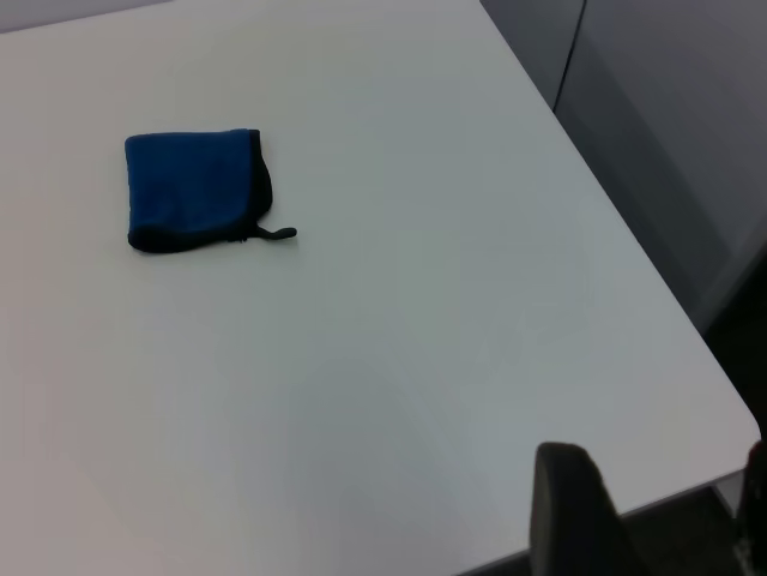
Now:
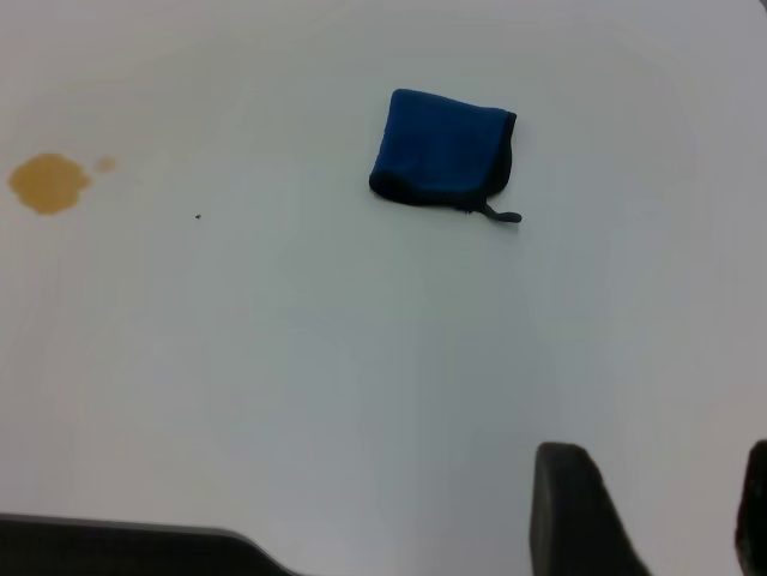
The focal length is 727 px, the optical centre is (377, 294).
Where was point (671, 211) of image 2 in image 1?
[430, 180]
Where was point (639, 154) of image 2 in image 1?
[384, 135]
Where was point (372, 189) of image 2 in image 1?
[134, 247]
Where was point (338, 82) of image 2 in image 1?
[62, 147]
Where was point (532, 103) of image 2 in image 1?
[269, 114]
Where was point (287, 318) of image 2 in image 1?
[85, 415]
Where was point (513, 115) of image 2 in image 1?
[256, 132]
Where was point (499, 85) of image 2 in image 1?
[232, 105]
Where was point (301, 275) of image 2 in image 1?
[87, 363]
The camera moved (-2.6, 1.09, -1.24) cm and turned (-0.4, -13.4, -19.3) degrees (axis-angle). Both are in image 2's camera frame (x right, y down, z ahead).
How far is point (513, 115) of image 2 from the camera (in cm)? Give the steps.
In image 1: (256, 132)
Lens distortion: small
With the camera's turn undone = (256, 132) rotated by (0.4, 13.4, 19.3) degrees = (485, 125)
Shift in x = 485 − 513 = -28 px
Pixels from centre = 485 − 377 = 108 px
Depth = (focal length × move right − pixels from centre × move ahead) ÷ shift = (727 × (-2.6) − 108 × (-1.24)) ÷ (-28) = (-1890.2 − (-133.92)) ÷ (-28) = -1756.28 ÷ (-28) = 62.7 cm
